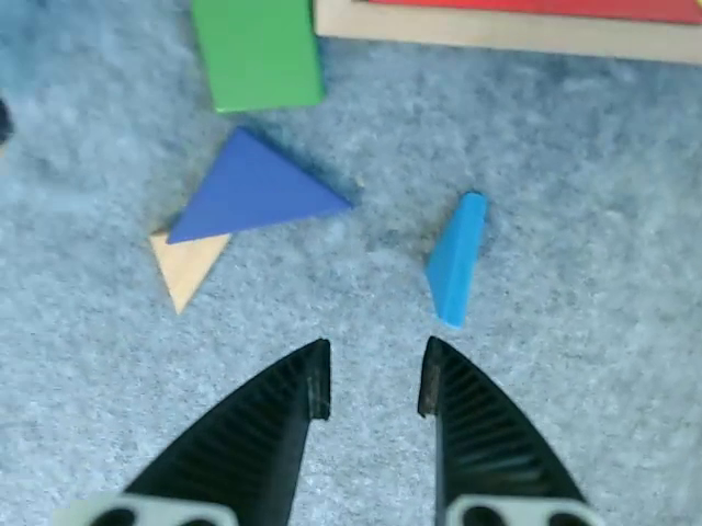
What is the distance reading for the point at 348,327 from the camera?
0.198 meters

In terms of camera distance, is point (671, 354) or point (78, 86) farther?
point (671, 354)

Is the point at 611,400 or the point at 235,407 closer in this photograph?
the point at 235,407

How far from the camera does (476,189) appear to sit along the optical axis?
173 millimetres

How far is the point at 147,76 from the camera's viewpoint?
0.165m

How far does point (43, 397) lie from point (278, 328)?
0.120m

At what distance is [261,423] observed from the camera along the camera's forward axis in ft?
0.310

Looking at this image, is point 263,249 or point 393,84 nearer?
point 393,84

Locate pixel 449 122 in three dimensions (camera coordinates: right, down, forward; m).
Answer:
(0.029, -0.047, 0.164)

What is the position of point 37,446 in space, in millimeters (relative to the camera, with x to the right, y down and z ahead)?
(-158, 89, 240)

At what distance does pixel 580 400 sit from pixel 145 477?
0.177 m

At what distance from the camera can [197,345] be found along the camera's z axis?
0.209 meters

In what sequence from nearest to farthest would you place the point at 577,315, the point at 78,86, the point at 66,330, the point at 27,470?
the point at 78,86 → the point at 577,315 → the point at 66,330 → the point at 27,470

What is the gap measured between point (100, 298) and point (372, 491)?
0.148 m

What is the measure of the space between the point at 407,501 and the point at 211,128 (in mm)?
185

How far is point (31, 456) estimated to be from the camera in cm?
24.3

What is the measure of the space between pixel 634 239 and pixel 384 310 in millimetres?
93

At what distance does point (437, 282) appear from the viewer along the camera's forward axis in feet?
0.553

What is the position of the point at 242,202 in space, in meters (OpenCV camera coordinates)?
(-0.041, -0.021, 0.169)

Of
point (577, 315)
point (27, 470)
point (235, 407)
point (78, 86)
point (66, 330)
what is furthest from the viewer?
point (27, 470)

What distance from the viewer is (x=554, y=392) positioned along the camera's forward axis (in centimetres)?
20.3

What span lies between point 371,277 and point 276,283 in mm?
37

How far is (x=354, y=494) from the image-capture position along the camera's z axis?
0.234m
